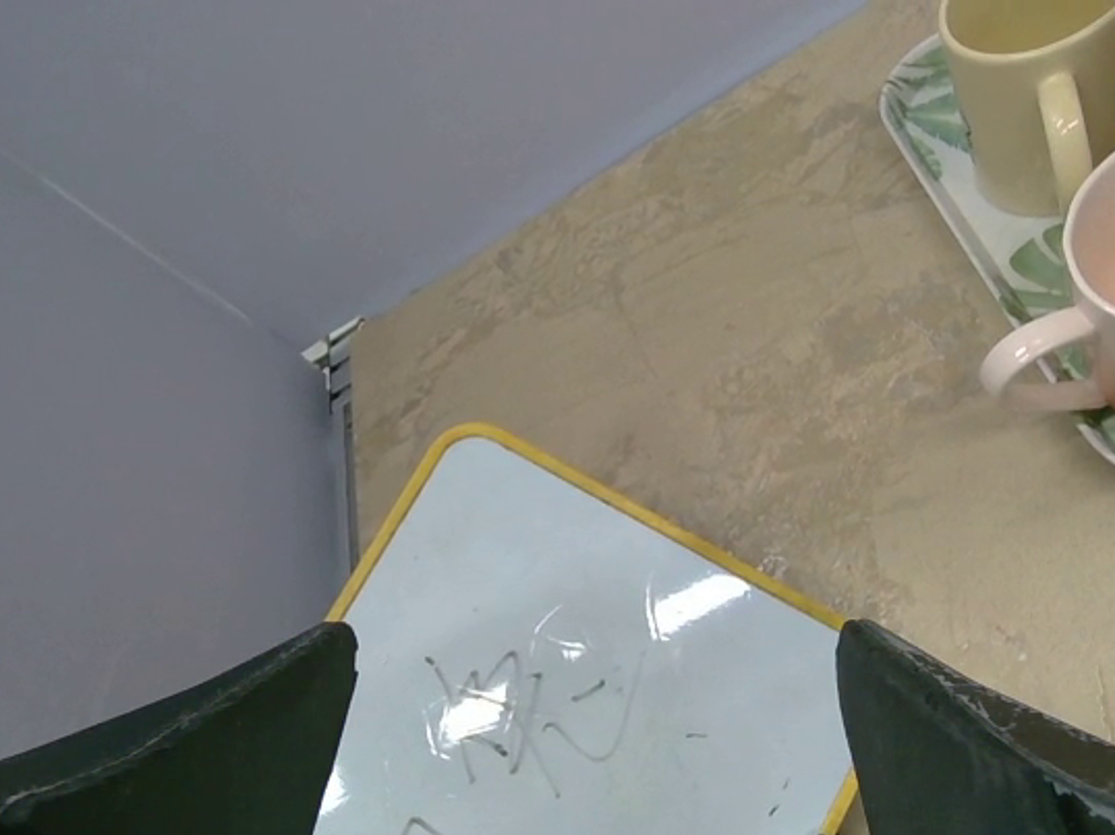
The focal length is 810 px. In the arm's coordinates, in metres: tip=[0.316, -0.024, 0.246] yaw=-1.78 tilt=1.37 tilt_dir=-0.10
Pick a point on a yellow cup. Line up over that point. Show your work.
Yellow cup: at (1039, 67)
Spot straight below the gripper: (884, 809)
Error right in the picture ≈ 0.125 m
Error up in the picture ≈ 0.254 m
Picture right, in the arm's axes = (cos(yaw), sin(yaw)) = (cos(-1.78), sin(-1.78)) = (-0.208, -0.978)
Picture up, in the arm's axes = (-sin(yaw), cos(yaw)) = (0.978, -0.208)
Move = error right × picture right + error up × picture up = 0.125 × (-0.208, -0.978) + 0.254 × (0.978, -0.208) = (0.222, -0.175) m
Goal = tip + move = (0.316, -0.024) + (0.222, -0.175) = (0.538, -0.199) m
Length of the move = √(0.222² + (-0.175)²) = 0.283 m
Already lined up (within 0.02 m)? 0.283 ≥ 0.02, so no
